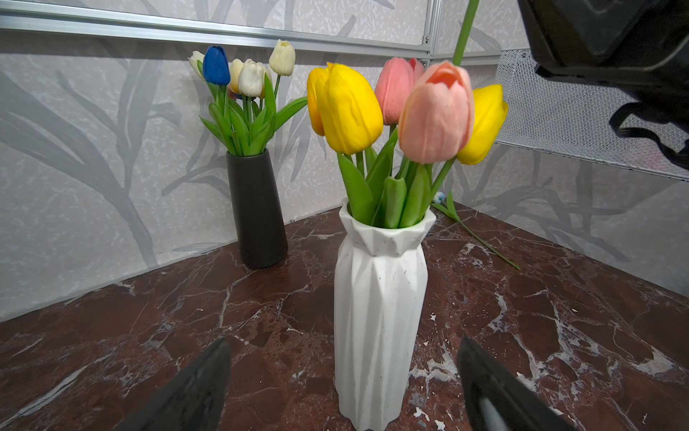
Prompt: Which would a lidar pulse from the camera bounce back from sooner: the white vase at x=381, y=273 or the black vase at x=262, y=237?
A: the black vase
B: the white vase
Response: B

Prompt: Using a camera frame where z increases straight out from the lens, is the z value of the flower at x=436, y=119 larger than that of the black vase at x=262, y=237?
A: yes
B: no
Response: B

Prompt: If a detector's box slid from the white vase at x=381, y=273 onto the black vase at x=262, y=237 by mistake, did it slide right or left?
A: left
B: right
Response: A

